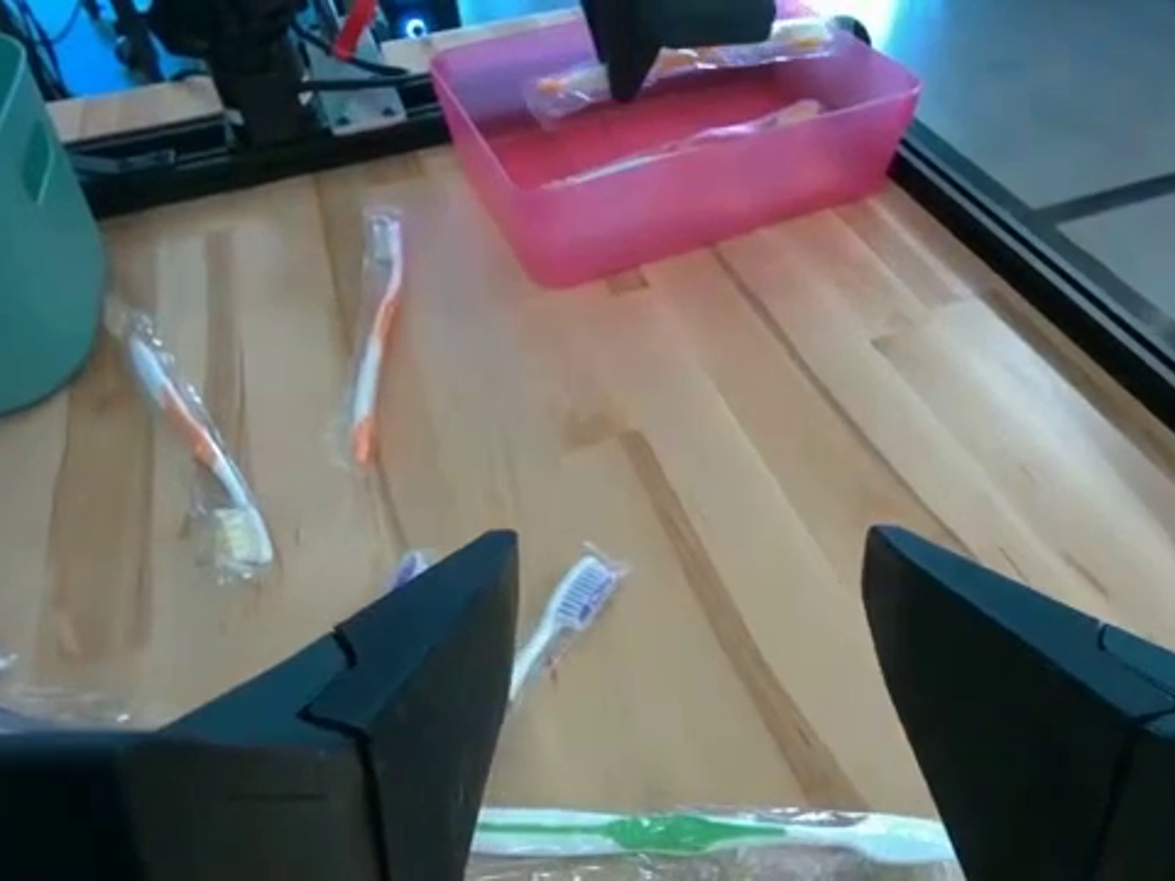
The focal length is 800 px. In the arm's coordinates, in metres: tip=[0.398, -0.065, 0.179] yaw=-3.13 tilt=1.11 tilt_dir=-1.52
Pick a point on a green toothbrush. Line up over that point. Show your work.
Green toothbrush: at (689, 840)
Spot straight below the gripper: below the image
Offset right in the image ≈ -0.007 m
Offset up in the image ≈ 0.019 m
Image right, in the arm's axes = (cos(yaw), sin(yaw)) = (cos(-3.13), sin(-3.13)) = (-1.000, -0.012)
Image up, in the arm's axes = (-sin(yaw), cos(yaw)) = (0.012, -1.000)
Move = offset right * image right + offset up * image up = -0.007 * (-1.000, -0.012) + 0.019 * (0.012, -1.000) = (0.007, -0.019) m
New position = tip + move = (0.398, -0.065) + (0.007, -0.019) = (0.405, -0.084) m
Length of the move = sqrt(0.007^2 + (-0.019)^2) = 0.02025 m
Lined up already (within 0.02 m)? 0.02025 >= 0.02, so no
